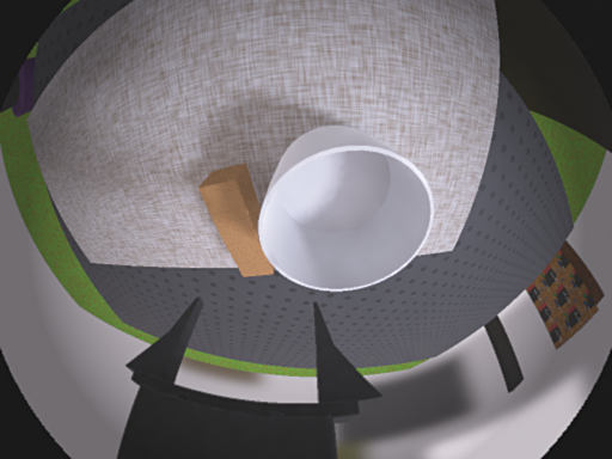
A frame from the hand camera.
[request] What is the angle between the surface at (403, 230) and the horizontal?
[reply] 89°
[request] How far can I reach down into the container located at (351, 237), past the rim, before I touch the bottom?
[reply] 6 cm
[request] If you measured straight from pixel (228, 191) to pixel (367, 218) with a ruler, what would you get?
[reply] 11 cm
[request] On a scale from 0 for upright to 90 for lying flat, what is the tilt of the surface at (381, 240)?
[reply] 2°
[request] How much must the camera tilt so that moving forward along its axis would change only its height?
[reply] 38°
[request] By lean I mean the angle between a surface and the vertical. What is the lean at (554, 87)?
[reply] 0°
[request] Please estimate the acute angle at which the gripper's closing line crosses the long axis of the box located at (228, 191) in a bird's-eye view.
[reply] 81°
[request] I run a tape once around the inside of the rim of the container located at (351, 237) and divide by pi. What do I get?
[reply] 9 cm
